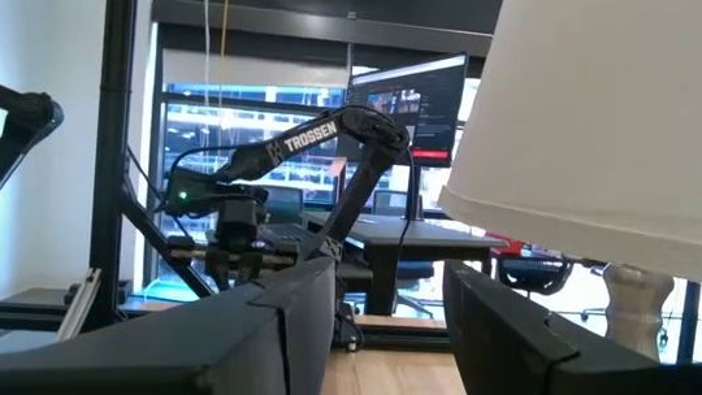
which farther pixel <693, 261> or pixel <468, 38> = pixel <468, 38>
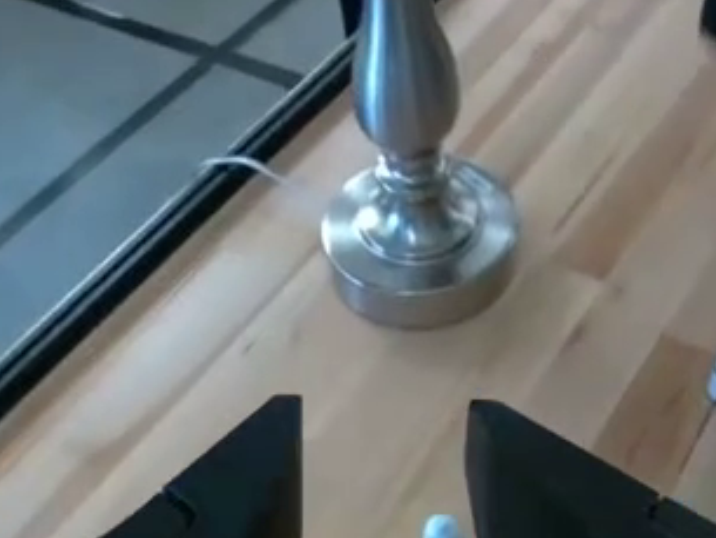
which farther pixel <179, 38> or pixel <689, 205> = pixel <179, 38>
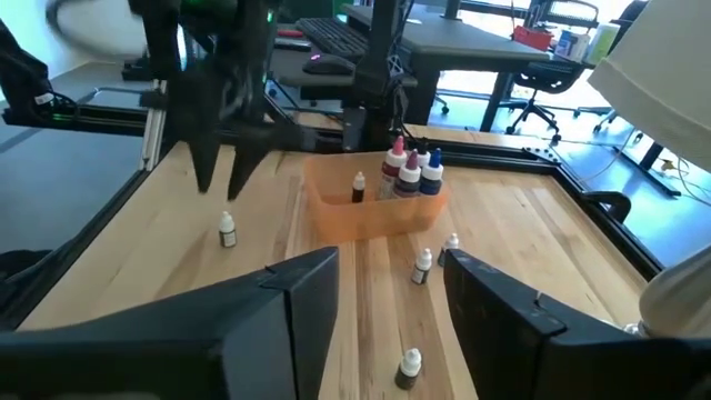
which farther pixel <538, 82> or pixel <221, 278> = pixel <538, 82>
